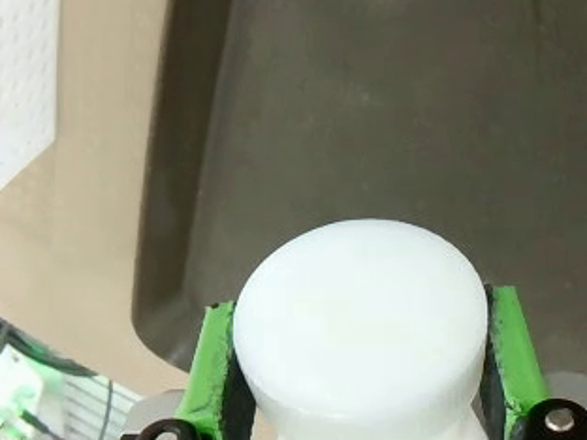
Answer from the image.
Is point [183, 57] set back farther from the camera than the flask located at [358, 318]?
Yes
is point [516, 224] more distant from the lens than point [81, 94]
No
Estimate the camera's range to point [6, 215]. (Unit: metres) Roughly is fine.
About 0.41 m
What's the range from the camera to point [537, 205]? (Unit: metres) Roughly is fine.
About 0.28 m
